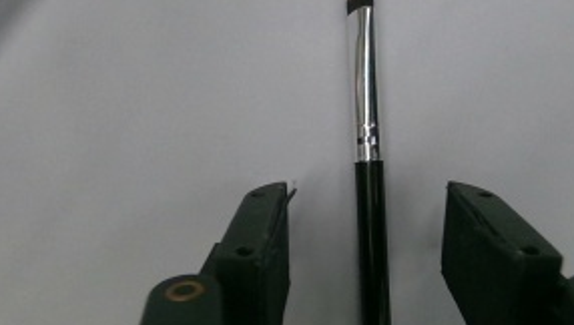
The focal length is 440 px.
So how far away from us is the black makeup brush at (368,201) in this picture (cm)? 11.2 centimetres
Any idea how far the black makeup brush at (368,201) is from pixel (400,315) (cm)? 3.1 centimetres
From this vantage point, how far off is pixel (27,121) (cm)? 12.5 centimetres
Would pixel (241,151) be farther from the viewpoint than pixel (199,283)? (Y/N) Y
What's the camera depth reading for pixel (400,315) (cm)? 10.9 centimetres
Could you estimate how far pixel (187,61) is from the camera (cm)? 12.3 centimetres
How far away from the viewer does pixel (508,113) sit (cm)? 11.3 centimetres
